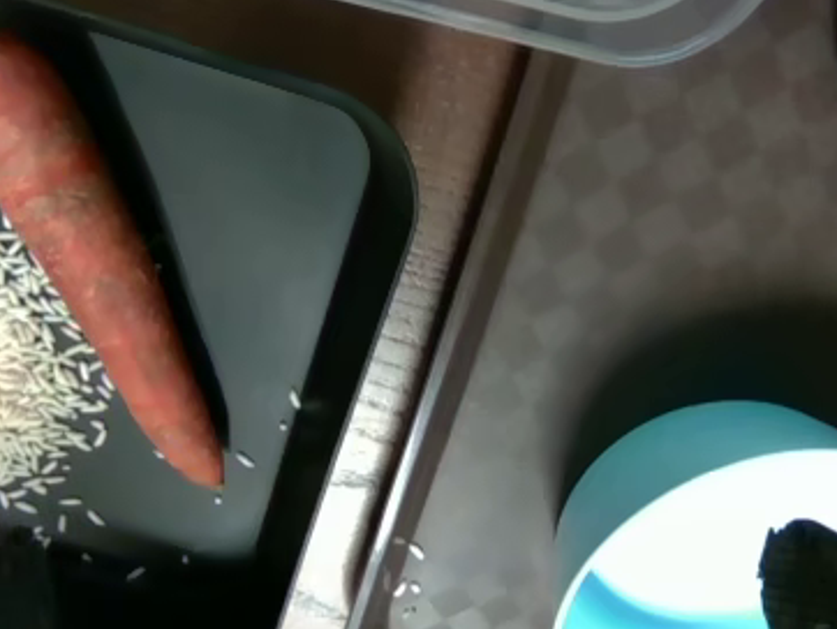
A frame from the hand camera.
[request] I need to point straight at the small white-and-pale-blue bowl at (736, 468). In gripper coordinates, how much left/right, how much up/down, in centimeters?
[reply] Right by 8 cm, down by 4 cm.
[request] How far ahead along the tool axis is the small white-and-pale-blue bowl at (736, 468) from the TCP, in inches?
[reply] 3 in.
